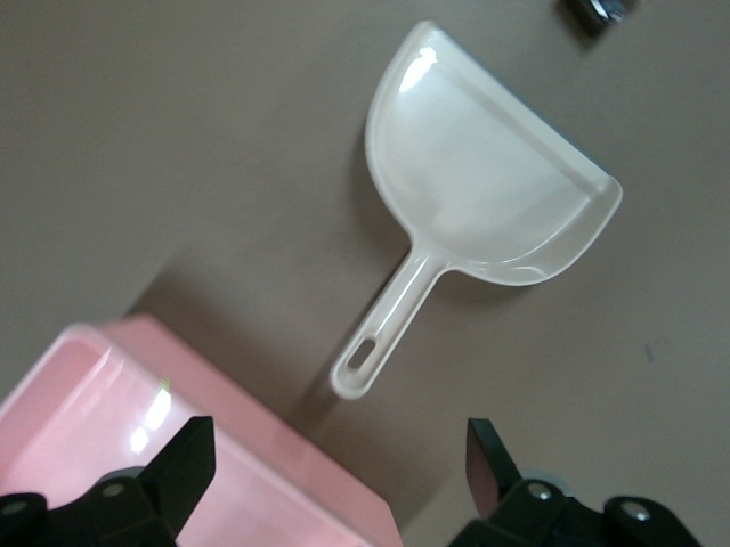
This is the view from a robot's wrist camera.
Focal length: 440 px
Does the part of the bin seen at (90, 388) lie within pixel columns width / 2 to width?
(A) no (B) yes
(A) no
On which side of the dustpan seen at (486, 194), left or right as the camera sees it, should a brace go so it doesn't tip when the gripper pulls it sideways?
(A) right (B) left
(B) left
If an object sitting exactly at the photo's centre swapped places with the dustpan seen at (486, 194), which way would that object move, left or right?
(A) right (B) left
(A) right
